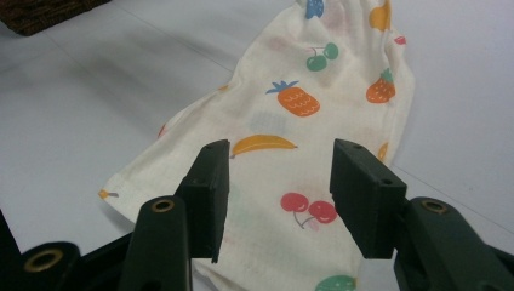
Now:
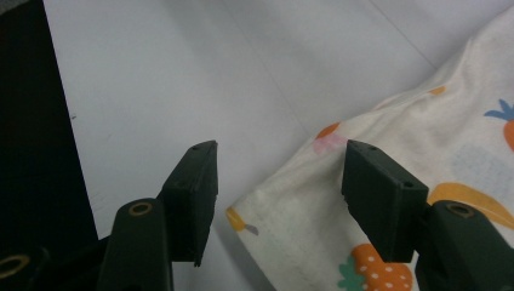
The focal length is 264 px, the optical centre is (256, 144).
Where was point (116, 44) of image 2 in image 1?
[24, 128]
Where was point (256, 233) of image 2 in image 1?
[117, 196]
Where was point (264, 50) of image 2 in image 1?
[131, 101]
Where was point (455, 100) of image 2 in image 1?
[236, 89]
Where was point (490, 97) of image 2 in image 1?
[266, 83]
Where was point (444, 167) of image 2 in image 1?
[244, 129]
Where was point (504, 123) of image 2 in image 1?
[277, 93]
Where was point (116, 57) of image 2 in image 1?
[25, 136]
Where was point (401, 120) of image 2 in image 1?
[205, 109]
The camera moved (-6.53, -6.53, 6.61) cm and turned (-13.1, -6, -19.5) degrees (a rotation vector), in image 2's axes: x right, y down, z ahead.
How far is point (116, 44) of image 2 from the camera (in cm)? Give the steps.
Same point in image 1: (24, 128)
Lens distortion: small
Corrected for the turn = (24, 128) rotated by (13.1, 6, 19.5) degrees = (82, -3)
Disparity in y = -3 - 44 = -47 px
Pixels from centre = -3 - 144 = -147 px
Depth = (focal length · move down - pixels from centre · move ahead) / disparity = (264 · (-6.53) - (-147) · 6.61) / (-47) = (-1723.92 - (-971.67)) / (-47) = -752.25 / (-47) = 16.0 cm
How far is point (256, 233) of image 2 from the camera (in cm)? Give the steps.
Same point in image 1: (117, 196)
Lens distortion: small
Corrected for the turn = (117, 196) rotated by (13.1, 6, 19.5) degrees = (151, 93)
Disparity in y = 93 - 233 = -140 px
Pixels from centre = 93 - 144 = -51 px
Depth = (focal length · move down - pixels from centre · move ahead) / disparity = (264 · (-6.53) - (-51) · 6.61) / (-140) = (-1723.92 - (-337.11)) / (-140) = -1386.81 / (-140) = 9.9 cm
